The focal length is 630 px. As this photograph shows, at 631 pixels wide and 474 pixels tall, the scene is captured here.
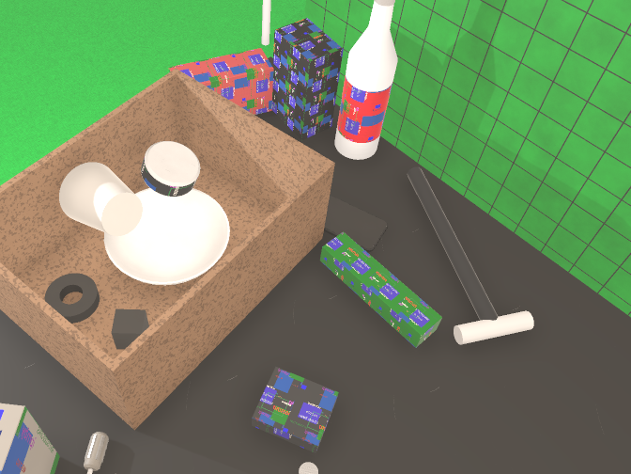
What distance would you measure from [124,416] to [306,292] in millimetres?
310

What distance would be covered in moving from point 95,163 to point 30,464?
0.414 metres

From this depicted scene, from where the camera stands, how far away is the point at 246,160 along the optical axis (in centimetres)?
97.7

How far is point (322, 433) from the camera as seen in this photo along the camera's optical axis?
0.781 meters

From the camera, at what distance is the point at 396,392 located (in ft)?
2.804

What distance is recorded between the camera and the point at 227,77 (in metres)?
1.065

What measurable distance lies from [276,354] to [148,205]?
308 mm

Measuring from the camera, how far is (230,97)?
1.099m

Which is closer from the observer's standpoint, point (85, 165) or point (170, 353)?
point (170, 353)

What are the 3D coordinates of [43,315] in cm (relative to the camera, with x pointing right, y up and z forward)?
(-30.8, -8.9, 70.1)

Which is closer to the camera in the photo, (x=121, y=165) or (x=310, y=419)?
(x=310, y=419)

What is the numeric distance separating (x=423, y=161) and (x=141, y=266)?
1.992ft

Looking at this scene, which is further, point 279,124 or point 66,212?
point 279,124

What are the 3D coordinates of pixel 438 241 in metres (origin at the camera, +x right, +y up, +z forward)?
(0.195, -0.007, 1.018)

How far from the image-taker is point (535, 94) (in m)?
0.997

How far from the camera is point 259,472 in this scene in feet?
2.535

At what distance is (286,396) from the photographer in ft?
2.641
